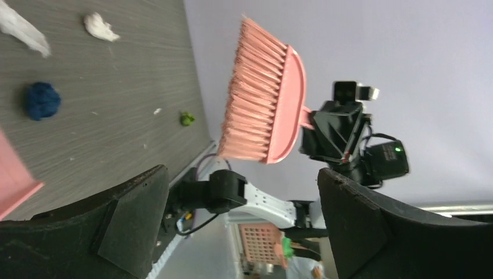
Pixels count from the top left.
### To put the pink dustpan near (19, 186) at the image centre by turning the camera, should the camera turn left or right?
left

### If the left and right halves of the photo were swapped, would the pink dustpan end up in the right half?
yes

